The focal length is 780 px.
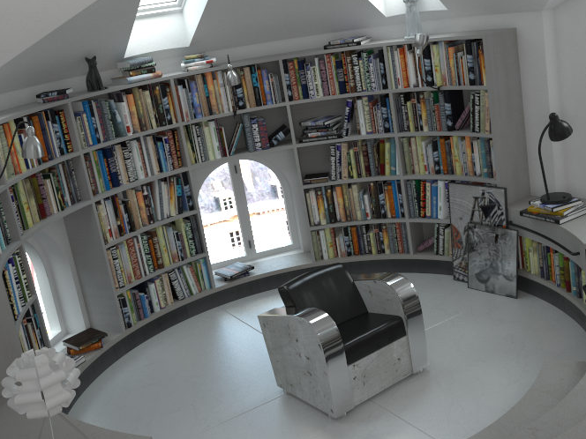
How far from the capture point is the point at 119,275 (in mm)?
6332

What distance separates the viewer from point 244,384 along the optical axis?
554cm

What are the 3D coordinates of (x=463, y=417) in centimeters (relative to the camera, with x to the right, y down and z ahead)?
(102, 118, 464)

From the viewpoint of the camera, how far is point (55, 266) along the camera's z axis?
636cm

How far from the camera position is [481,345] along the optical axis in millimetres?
5447

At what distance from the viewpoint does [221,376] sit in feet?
18.7

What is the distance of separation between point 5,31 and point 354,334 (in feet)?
9.39

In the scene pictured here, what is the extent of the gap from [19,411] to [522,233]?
12.9 feet

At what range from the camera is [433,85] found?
6.32 meters

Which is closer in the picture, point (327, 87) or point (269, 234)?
point (327, 87)

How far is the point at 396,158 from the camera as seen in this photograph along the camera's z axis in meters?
6.73

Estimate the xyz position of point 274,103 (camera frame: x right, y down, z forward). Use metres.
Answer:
(-0.15, -1.00, 6.74)

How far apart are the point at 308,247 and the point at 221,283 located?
94cm

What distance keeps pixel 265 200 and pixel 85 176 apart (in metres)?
28.2

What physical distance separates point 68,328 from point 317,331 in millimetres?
2665

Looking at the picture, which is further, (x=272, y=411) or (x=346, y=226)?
(x=346, y=226)

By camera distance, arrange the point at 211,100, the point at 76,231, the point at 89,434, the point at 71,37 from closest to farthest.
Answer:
the point at 89,434
the point at 71,37
the point at 76,231
the point at 211,100

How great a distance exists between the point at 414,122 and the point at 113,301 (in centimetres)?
285

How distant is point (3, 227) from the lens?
5.14 m

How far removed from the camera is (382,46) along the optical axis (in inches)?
252

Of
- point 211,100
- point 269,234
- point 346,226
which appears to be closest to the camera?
point 211,100

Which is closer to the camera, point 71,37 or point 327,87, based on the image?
point 71,37

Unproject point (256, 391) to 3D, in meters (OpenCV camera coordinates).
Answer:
(-0.24, 1.17, 5.41)
